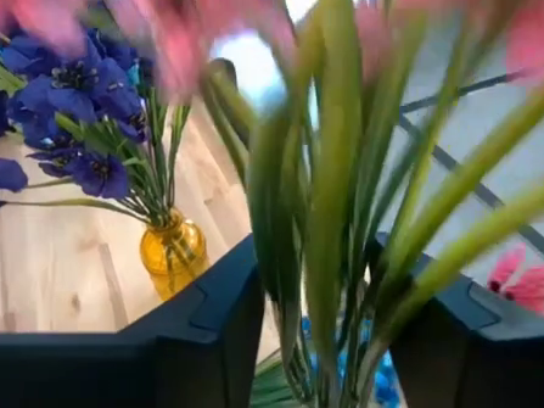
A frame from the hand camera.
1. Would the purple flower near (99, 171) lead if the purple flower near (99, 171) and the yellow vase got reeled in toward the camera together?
Yes
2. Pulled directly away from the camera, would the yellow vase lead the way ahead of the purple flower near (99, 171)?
Yes
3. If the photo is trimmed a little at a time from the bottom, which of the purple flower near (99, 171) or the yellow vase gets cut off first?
The yellow vase
